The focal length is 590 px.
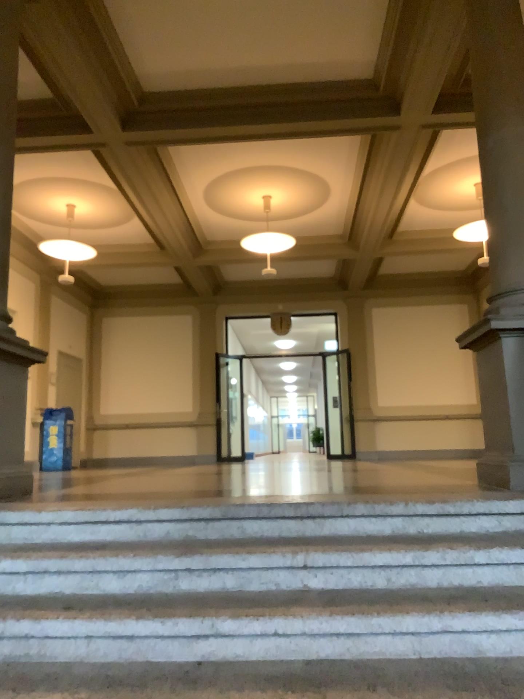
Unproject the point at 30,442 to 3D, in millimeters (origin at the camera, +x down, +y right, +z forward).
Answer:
(609, -1400, 3555)

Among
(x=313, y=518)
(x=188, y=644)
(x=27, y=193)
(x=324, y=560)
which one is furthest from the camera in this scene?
(x=27, y=193)

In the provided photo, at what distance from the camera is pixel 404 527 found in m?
2.55

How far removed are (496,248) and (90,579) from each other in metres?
2.69

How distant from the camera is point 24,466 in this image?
137 inches

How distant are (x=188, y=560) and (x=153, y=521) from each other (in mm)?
308

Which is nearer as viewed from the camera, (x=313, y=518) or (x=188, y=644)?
(x=188, y=644)

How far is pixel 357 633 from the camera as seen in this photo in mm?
1979

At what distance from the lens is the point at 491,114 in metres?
3.48

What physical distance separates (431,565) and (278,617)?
66 cm

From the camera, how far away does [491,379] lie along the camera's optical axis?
343cm

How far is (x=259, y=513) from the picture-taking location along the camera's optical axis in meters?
2.67

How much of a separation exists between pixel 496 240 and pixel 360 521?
1798 millimetres

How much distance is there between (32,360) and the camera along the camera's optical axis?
144 inches

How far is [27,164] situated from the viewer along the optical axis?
4.33m

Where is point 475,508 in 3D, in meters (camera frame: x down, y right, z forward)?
(0.74, 0.96, 2.62)

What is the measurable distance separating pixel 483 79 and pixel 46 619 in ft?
12.0

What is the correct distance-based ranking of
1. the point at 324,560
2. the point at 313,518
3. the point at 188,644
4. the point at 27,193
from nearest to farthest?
the point at 188,644 < the point at 324,560 < the point at 313,518 < the point at 27,193

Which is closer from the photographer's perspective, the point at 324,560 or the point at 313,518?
the point at 324,560

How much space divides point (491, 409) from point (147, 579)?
217cm

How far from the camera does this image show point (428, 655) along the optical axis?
6.33 feet

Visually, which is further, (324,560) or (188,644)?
(324,560)

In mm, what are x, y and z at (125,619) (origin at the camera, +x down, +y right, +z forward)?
(972, -474, 2051)
